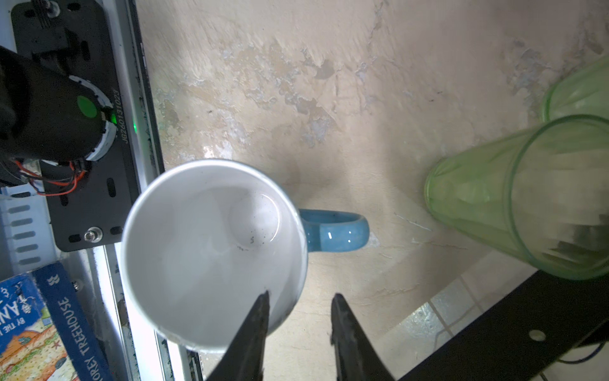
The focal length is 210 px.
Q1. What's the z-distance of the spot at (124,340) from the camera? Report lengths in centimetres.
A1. Roughly 19.9 centimeters from the viewpoint.

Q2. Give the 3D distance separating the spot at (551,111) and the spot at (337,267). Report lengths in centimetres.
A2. Straight line: 24.5 centimeters.

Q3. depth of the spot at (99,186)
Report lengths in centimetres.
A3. Somewhere near 18.4 centimeters.

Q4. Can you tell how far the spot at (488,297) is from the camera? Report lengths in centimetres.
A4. Approximately 20.9 centimeters.

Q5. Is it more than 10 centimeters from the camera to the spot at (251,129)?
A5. yes

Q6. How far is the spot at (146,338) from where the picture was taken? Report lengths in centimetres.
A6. The spot at (146,338) sits about 19.9 centimeters away.

